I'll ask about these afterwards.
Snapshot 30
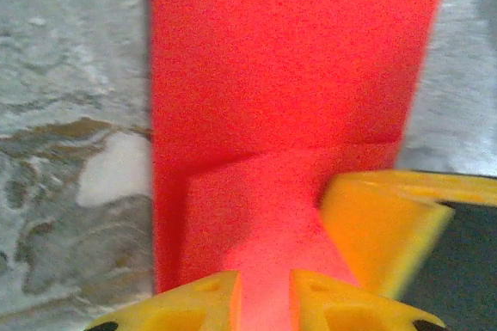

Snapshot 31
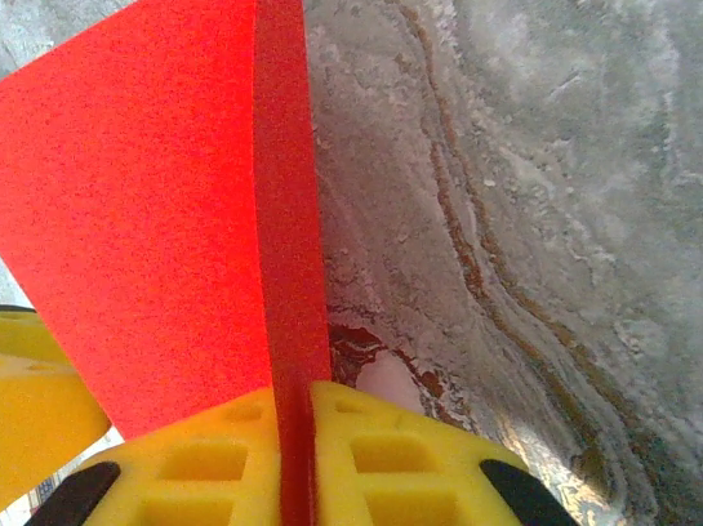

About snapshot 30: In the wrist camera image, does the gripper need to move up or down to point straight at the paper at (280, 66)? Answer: up
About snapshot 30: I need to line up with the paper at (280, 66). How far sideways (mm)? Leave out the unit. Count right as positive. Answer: 4
